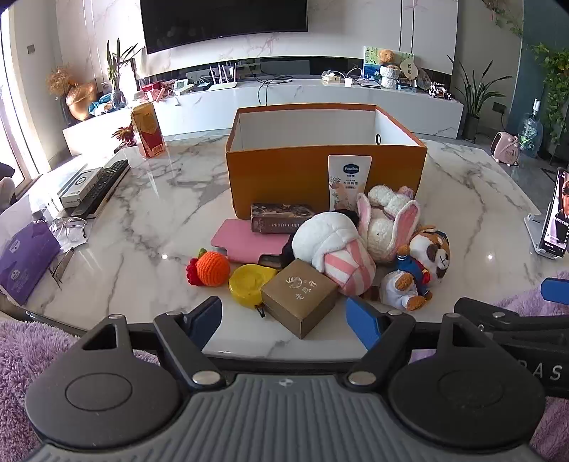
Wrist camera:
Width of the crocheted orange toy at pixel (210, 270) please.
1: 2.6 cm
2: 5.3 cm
2
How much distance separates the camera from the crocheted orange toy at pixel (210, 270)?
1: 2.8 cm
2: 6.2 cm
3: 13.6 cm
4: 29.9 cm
4
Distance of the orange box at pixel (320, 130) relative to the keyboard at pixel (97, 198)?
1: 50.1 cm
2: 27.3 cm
1
